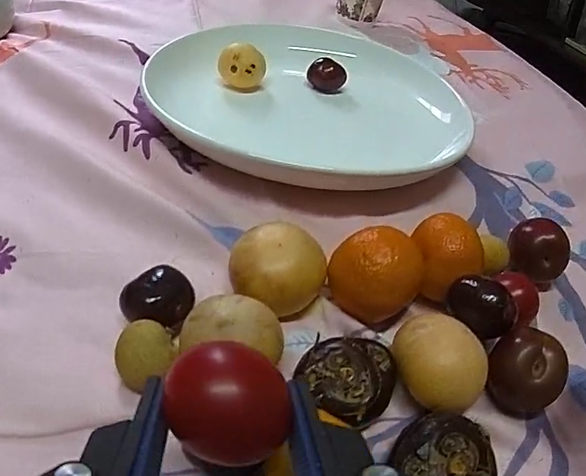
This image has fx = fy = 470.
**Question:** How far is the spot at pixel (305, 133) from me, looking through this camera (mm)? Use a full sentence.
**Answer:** The distance between the lens and the spot at pixel (305, 133) is 335 millimetres.

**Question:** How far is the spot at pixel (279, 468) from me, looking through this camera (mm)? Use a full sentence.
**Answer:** The distance between the lens and the spot at pixel (279, 468) is 142 millimetres.

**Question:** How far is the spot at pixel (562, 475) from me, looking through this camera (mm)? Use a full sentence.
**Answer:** The distance between the lens and the spot at pixel (562, 475) is 165 millimetres.

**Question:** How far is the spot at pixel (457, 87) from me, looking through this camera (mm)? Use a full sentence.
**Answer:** The distance between the lens and the spot at pixel (457, 87) is 447 millimetres.

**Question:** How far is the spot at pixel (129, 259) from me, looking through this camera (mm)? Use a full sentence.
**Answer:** The distance between the lens and the spot at pixel (129, 259) is 233 millimetres.

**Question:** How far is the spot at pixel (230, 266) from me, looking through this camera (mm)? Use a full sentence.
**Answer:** The distance between the lens and the spot at pixel (230, 266) is 215 millimetres.

